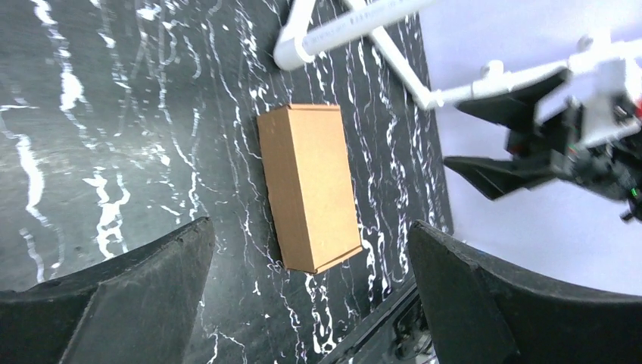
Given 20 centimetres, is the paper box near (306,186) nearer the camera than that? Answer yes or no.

No.

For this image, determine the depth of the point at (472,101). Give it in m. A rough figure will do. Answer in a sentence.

The point at (472,101) appears at a camera distance of 0.42 metres.

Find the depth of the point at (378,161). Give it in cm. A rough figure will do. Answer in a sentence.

From the lens, the point at (378,161) is about 56 centimetres away.

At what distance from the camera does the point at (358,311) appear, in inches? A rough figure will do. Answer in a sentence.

In this image, the depth of the point at (358,311) is roughly 19 inches.

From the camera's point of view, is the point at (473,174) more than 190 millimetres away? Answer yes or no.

Yes.

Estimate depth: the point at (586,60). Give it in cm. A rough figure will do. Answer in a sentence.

Along the camera's viewing axis, the point at (586,60) is 52 centimetres out.

